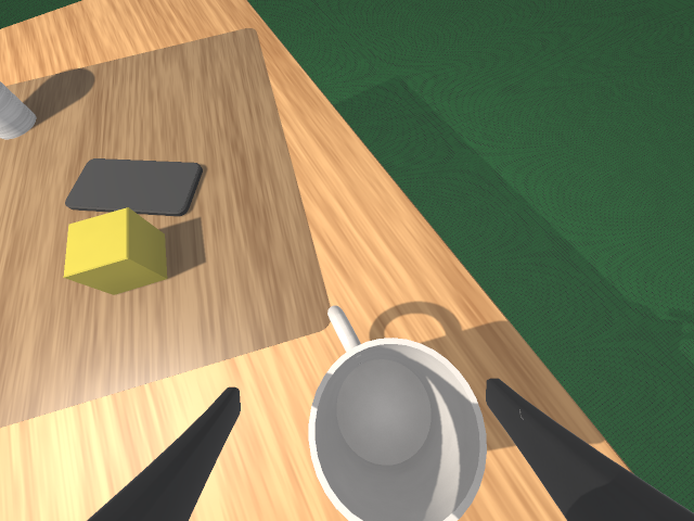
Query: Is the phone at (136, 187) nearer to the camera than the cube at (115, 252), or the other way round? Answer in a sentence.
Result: When the cube at (115, 252) and the phone at (136, 187) are compared by distance to the camera, the closer is the cube.
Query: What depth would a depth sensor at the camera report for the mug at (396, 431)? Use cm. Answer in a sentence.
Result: The range from the camera to the mug at (396, 431) is 22.4 cm.
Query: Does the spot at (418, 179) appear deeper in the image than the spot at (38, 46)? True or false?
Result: True.
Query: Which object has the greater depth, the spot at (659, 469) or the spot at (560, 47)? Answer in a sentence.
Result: Measured from the camera, the farther of the spot at (659, 469) and the spot at (560, 47) is the spot at (560, 47).
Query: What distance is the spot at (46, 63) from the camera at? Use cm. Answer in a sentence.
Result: From the viewpoint of this photo, the spot at (46, 63) is 44.9 cm away.
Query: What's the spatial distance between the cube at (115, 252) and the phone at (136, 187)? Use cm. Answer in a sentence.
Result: The cube at (115, 252) and the phone at (136, 187) are 12.3 cm apart.
